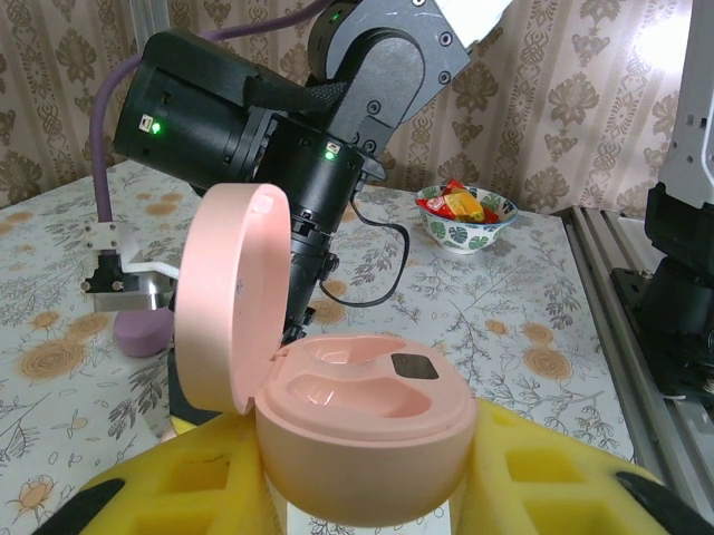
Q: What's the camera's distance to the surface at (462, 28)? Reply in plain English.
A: It's about 8.3 in away.
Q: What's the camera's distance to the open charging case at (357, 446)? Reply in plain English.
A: It's about 2.4 in away.
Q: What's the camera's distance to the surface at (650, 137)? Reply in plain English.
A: It's about 24.4 in away.
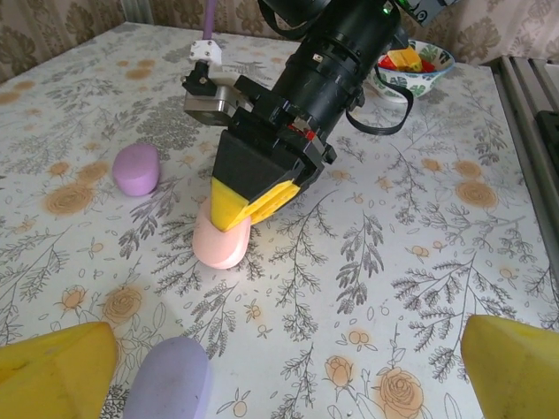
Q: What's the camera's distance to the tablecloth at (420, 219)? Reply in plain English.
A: It's about 12.5 in away.
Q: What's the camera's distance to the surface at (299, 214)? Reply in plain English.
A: It's about 12.6 in away.
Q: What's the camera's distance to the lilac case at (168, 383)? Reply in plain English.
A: It's about 7.4 in away.
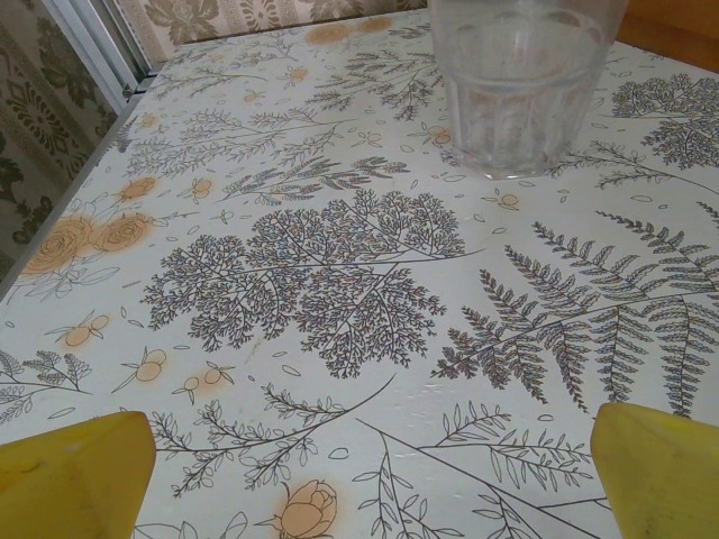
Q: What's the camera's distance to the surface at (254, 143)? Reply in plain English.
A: It's about 11.2 in away.
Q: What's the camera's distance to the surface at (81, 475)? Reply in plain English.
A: It's about 2.8 in away.
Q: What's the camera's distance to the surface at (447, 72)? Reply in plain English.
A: It's about 7.7 in away.
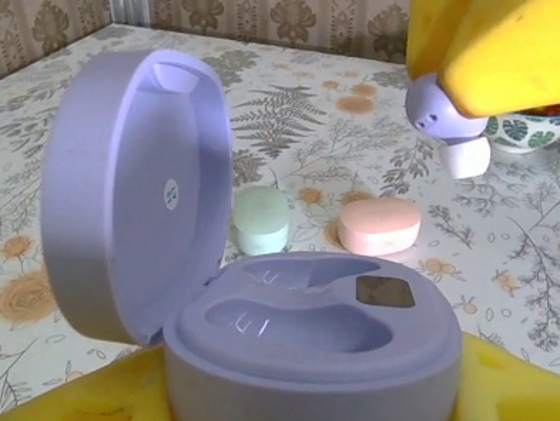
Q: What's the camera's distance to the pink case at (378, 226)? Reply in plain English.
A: It's about 15.1 in away.
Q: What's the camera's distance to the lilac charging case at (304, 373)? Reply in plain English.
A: It's about 2.3 in away.
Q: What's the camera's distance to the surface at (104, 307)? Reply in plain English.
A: It's about 2.5 in away.
